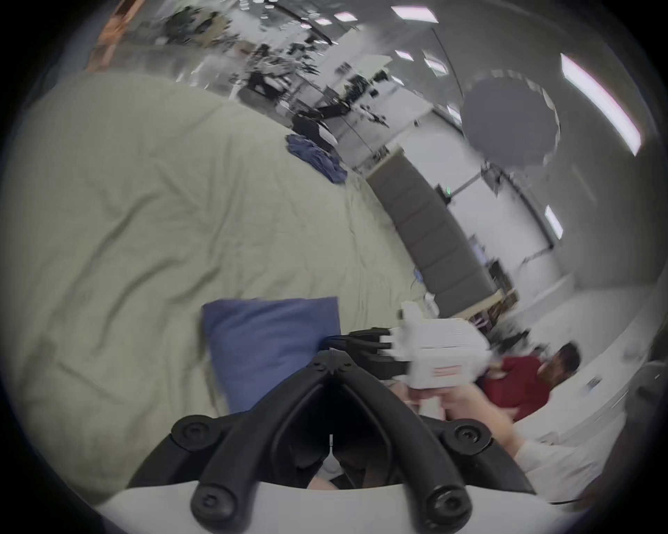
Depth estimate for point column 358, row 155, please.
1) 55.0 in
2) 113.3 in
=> 2)
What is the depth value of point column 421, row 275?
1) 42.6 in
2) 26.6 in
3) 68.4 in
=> 1)
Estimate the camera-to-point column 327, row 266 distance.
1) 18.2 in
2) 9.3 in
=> 1)
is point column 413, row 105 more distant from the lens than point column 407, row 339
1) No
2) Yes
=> 2)
